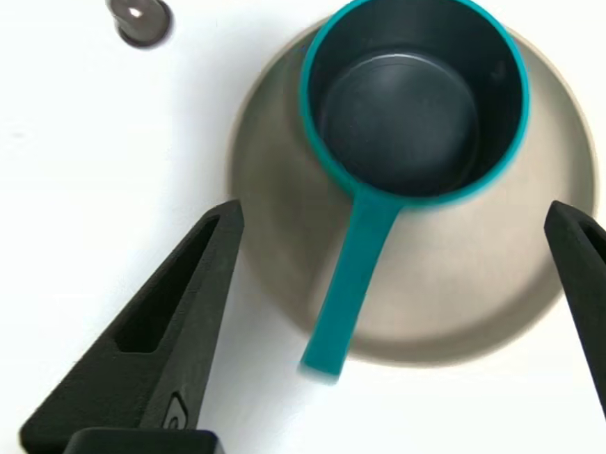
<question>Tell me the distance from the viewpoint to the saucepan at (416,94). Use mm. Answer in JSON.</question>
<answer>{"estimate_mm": 284}</answer>
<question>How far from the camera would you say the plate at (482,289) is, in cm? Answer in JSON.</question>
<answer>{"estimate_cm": 27.0}</answer>
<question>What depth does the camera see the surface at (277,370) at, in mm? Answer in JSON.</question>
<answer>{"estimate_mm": 276}</answer>
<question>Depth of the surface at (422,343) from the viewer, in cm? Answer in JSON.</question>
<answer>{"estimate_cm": 26.4}</answer>
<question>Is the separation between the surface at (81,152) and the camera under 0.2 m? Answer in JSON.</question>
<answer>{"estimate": false}</answer>
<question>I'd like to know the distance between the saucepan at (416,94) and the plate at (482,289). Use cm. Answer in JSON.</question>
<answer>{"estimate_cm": 13.0}</answer>
